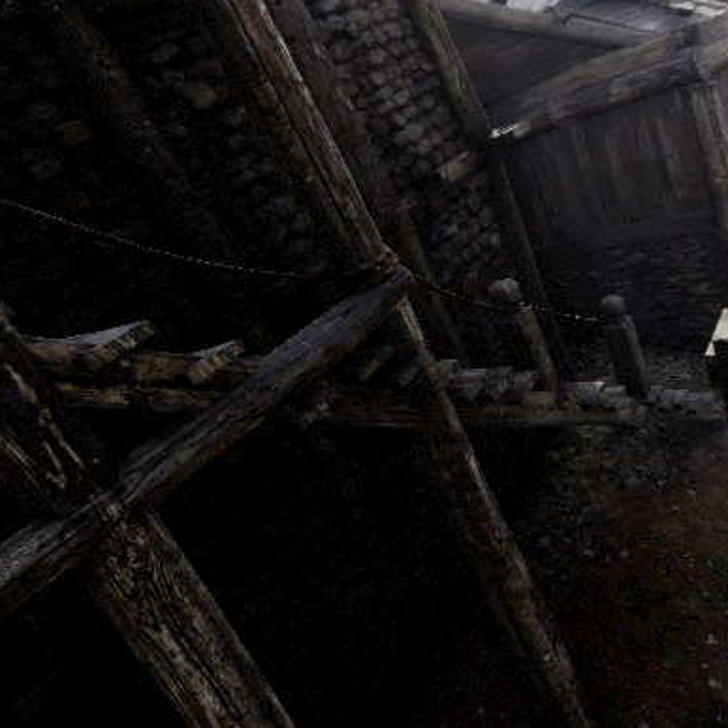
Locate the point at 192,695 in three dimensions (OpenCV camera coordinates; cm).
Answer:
(-87, 169, 309)

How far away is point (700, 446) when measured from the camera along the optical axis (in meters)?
8.85

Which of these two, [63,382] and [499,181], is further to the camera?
[499,181]

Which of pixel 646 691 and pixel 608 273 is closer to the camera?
pixel 646 691

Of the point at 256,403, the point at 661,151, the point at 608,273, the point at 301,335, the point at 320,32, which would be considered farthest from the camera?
the point at 608,273

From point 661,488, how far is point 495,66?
8.14 metres

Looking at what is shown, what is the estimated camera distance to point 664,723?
5.77 m

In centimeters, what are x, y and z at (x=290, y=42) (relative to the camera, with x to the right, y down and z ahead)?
(-77, -344, 654)

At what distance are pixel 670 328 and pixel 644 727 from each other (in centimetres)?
757

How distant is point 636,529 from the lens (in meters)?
7.96

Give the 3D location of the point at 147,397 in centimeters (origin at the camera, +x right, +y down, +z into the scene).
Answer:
(-108, 17, 308)

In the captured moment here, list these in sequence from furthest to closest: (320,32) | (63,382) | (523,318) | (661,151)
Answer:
(661,151), (320,32), (523,318), (63,382)

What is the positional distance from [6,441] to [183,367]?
0.88m

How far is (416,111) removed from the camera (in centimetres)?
793

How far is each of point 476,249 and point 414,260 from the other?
1.51m

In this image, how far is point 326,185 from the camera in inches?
155

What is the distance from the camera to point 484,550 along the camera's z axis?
16.0ft

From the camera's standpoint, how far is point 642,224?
10707 millimetres

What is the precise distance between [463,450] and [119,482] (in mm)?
2605

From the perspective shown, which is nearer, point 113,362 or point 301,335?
point 113,362

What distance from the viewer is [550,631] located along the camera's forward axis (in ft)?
17.4

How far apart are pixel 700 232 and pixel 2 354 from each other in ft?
35.1

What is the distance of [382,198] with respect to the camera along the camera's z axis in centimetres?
717
